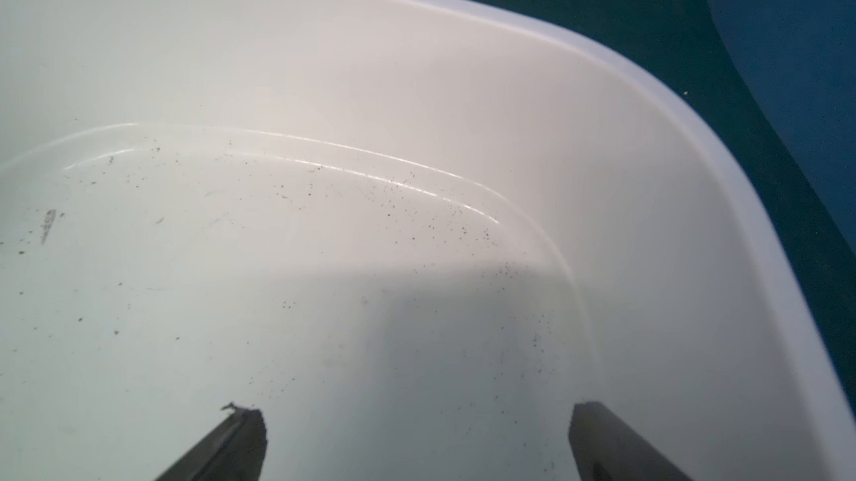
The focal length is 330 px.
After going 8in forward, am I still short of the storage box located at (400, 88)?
nope

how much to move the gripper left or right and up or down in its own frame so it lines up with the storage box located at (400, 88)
left 0.2in and up 3.2in

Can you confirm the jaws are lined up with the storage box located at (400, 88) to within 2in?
nope

